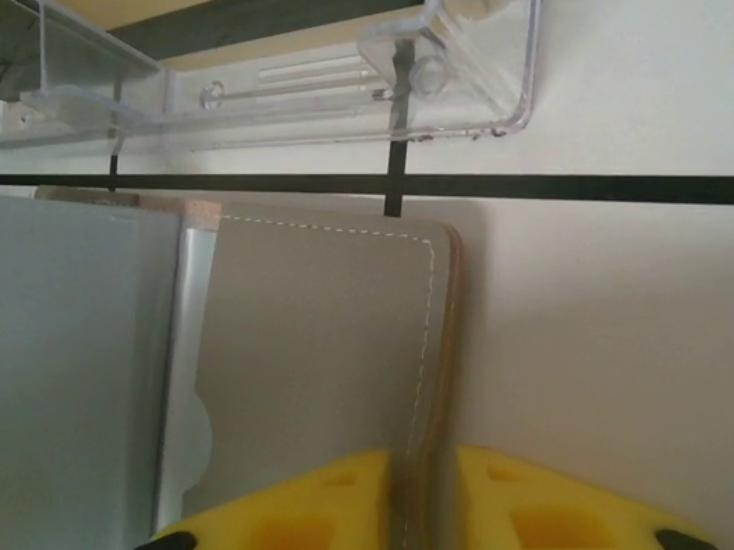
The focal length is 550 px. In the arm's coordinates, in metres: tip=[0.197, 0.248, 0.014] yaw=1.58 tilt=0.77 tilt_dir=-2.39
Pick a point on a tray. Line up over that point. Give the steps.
Tray: at (454, 59)
Where the gripper would land: (424, 476)
Gap right in the picture: about 0.007 m
Gap up in the picture: about 0.072 m
Picture right, in the arm's axes = (cos(yaw), sin(yaw)) = (cos(1.58), sin(1.58)) = (-0.009, 1.000)
Picture up, in the arm's axes = (-sin(yaw), cos(yaw)) = (-1.000, -0.009)
Move = gap right * picture right + gap up * picture up = 0.007 * (-0.009, 1.000) + 0.072 * (-1.000, -0.009) = (-0.072, 0.006) m
New position = tip + move = (0.197, 0.248) + (-0.072, 0.006) = (0.125, 0.254) m
Length of the move = sqrt((-0.072)^2 + 0.006^2) = 0.072 m
Lined up already (within 0.02 m)? 0.072 >= 0.02, so no
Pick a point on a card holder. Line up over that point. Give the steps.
Card holder: at (315, 351)
Where the gripper would land: (424, 476)
Gap right in the picture: about -0.020 m
Gap up in the picture: about 0.020 m
Picture right, in the arm's axes = (cos(yaw), sin(yaw)) = (cos(1.58), sin(1.58)) = (-0.009, 1.000)
Picture up, in the arm's axes = (-sin(yaw), cos(yaw)) = (-1.000, -0.009)
Move = gap right * picture right + gap up * picture up = -0.020 * (-0.009, 1.000) + 0.020 * (-1.000, -0.009) = (-0.020, -0.020) m
New position = tip + move = (0.197, 0.248) + (-0.020, -0.020) = (0.177, 0.228) m
Length of the move = sqrt((-0.020)^2 + (-0.020)^2) = 0.028 m
Lined up already (within 0.02 m)? 0.028 >= 0.02, so no
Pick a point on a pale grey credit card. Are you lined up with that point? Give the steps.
Pale grey credit card: at (190, 337)
Where the gripper would land: (424, 476)
Gap right in the picture: about -0.062 m
Gap up in the picture: about 0.023 m
Picture right, in the arm's axes = (cos(yaw), sin(yaw)) = (cos(1.58), sin(1.58)) = (-0.009, 1.000)
Picture up, in the arm's axes = (-sin(yaw), cos(yaw)) = (-1.000, -0.009)
Move = gap right * picture right + gap up * picture up = -0.062 * (-0.009, 1.000) + 0.023 * (-1.000, -0.009) = (-0.022, -0.062) m
New position = tip + move = (0.197, 0.248) + (-0.022, -0.062) = (0.175, 0.186) m
Length of the move = sqrt((-0.022)^2 + (-0.062)^2) = 0.066 m
Lined up (within 0.02 m)? 0.066 >= 0.02, so no
